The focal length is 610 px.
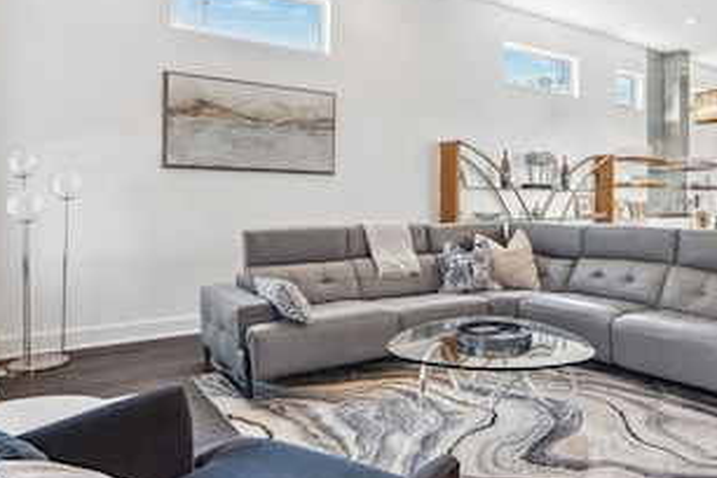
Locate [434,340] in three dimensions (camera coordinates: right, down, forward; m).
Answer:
(0.41, 0.51, 3.17)

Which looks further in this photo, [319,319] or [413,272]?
[413,272]

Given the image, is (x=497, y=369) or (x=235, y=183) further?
(x=235, y=183)

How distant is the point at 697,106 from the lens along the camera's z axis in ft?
17.9

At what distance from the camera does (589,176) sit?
24.6 feet

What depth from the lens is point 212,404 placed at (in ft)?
11.9

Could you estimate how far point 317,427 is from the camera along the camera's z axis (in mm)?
3186

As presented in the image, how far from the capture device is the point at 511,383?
3.62m

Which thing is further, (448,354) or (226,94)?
(226,94)

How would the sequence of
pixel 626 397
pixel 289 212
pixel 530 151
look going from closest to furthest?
pixel 626 397 < pixel 289 212 < pixel 530 151

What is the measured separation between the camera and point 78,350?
189 inches

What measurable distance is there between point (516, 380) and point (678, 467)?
3.85ft

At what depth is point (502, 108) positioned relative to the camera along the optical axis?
7101 millimetres

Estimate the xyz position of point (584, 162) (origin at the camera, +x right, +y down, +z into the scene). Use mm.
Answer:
(2898, -987, 7431)

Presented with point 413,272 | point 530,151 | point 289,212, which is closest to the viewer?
point 413,272

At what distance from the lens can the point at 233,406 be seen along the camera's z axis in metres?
3.56

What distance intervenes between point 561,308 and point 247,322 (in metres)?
2.04

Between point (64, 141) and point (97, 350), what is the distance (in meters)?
1.56

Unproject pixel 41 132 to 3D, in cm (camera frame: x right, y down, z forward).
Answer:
(-227, -80, 465)

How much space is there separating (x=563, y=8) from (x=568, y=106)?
1.33m

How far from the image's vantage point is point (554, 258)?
195 inches

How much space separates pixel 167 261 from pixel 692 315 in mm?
3916

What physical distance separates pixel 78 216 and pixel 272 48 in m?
2.12
